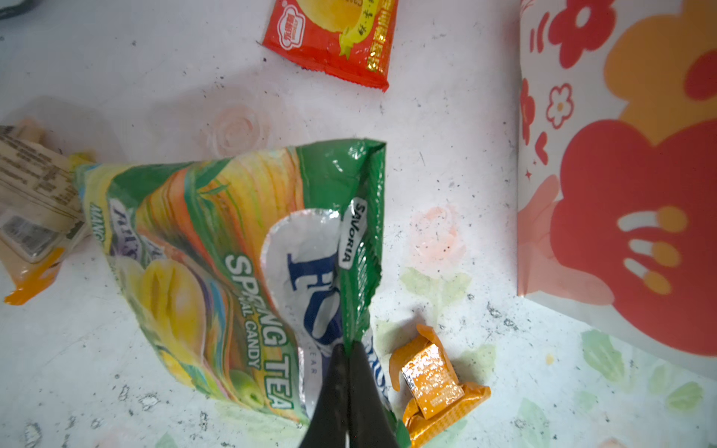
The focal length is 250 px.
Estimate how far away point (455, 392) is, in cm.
16.8
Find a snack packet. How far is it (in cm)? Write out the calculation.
Position in the image: (334, 36)
Edges: (266, 31), (391, 45)
Size in pixels = √((391 - 266)² + (45 - 31)²) = 126 px
True size ≈ 7.9 cm
Depth = focal length · true size / size in pixels = 250 · 7.9 / 126 = 15.7 cm
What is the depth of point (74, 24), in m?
0.153
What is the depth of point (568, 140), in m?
0.125
